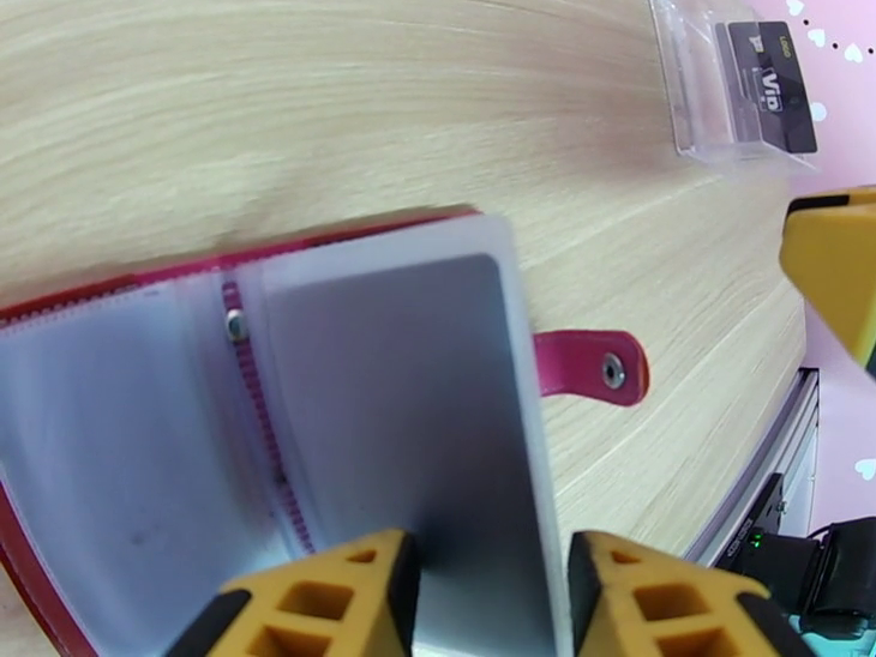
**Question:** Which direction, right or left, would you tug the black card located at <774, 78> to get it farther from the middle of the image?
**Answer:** right

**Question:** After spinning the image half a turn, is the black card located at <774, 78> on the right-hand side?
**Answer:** no

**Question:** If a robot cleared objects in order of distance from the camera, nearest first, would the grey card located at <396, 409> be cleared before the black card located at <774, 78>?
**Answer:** yes

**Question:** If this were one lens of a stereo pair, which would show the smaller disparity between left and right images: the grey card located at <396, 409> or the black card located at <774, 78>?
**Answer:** the black card

